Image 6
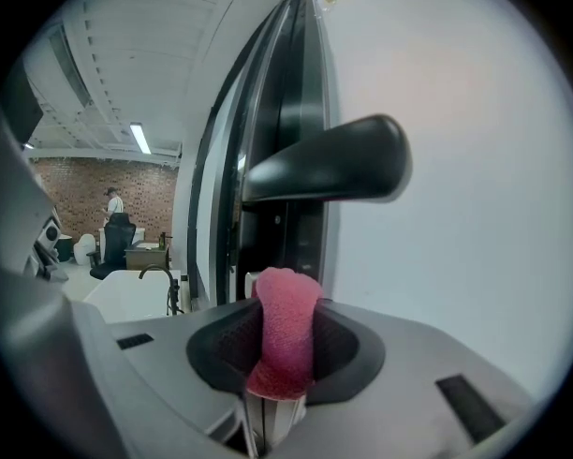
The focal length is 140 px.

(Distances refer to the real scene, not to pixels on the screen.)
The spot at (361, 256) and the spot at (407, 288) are 0.040 m apart.
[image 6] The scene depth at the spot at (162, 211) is 3.016 m.
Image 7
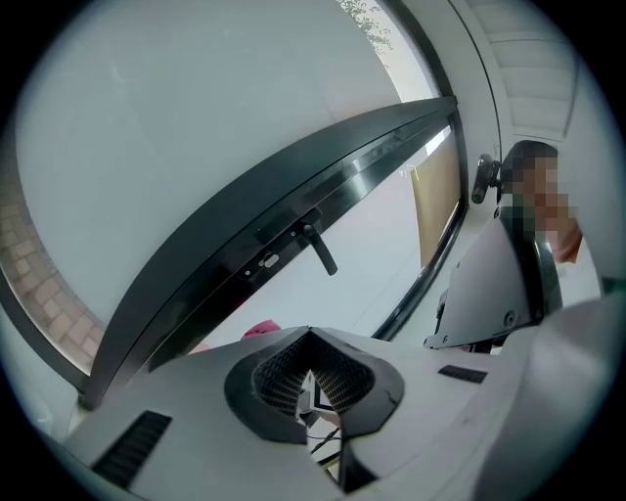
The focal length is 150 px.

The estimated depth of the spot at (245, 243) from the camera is 0.235 m.
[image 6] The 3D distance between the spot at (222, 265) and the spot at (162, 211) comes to 4.276 m.
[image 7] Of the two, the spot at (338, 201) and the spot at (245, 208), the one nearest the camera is the spot at (245, 208).
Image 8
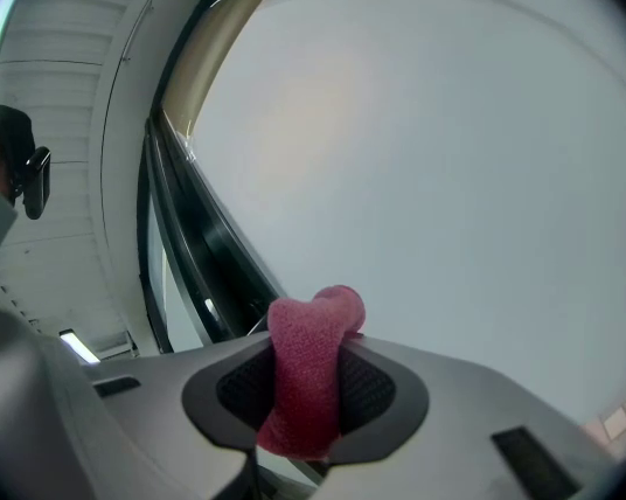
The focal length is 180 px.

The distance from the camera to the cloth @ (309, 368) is 0.084 m.
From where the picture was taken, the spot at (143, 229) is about 1.178 m away.
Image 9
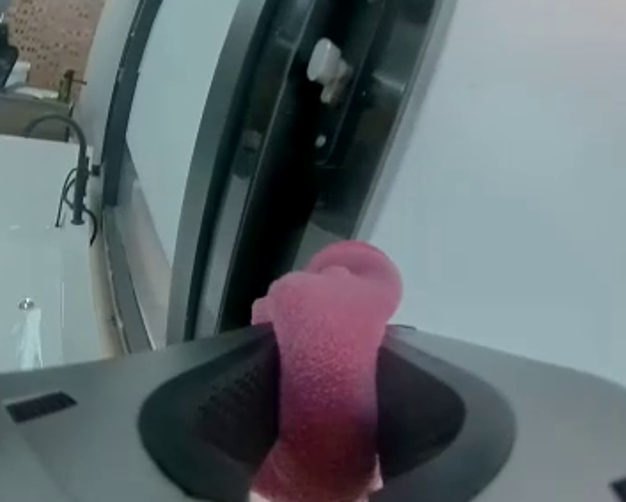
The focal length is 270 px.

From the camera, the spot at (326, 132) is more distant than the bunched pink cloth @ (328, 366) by 0.089 m.
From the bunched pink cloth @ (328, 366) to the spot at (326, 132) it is 0.156 m.
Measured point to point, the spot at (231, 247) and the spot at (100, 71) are 2.772 m apart.
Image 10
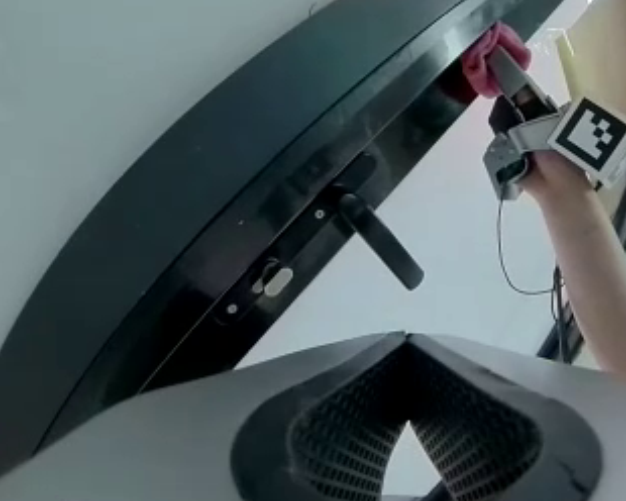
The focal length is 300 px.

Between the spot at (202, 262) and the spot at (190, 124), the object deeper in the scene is the spot at (202, 262).
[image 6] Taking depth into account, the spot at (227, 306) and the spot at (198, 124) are 2.864 m apart.
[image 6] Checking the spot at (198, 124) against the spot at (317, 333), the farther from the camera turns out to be the spot at (198, 124).
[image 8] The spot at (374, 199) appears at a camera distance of 0.159 m.
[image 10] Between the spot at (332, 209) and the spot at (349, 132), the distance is 0.082 m.
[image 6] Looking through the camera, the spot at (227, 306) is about 0.083 m away.
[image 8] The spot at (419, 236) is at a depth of 0.142 m.
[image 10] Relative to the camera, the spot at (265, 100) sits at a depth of 0.201 m.
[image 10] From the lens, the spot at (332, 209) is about 0.293 m away.
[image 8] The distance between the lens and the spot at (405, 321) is 0.152 m.
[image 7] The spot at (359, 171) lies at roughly 0.298 m from the camera.
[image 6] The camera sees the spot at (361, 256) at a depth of 0.100 m.
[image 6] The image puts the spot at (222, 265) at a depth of 0.176 m.
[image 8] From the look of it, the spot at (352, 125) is 0.163 m from the camera.
